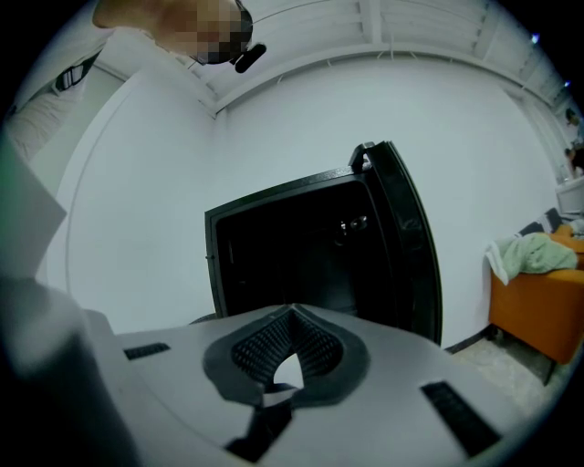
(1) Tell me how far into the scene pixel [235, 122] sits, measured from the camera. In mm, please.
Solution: 1074 mm
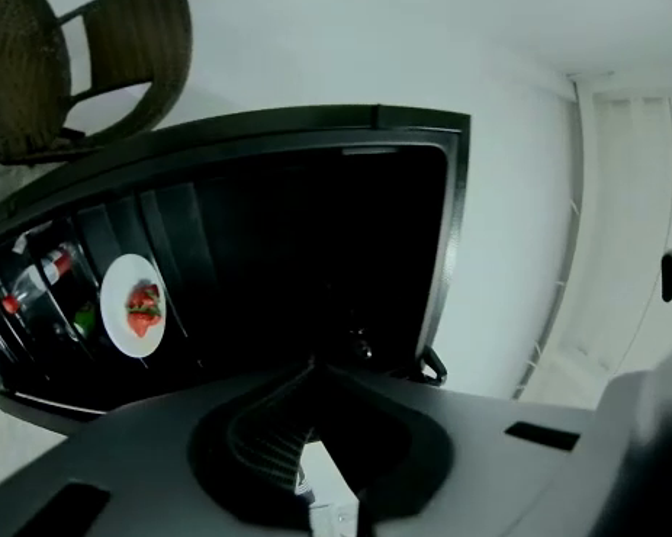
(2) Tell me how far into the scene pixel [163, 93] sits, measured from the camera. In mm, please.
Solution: 301 mm
